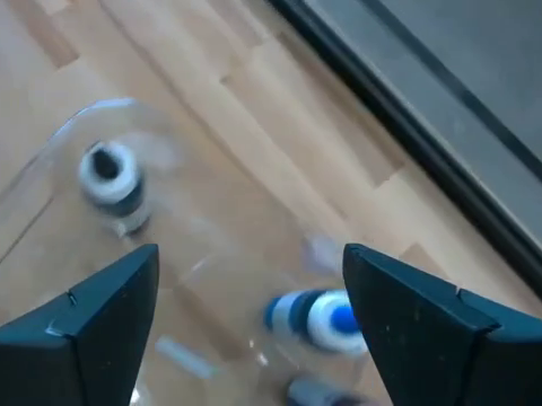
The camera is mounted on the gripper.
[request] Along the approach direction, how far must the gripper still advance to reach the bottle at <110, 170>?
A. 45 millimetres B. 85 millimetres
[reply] B. 85 millimetres
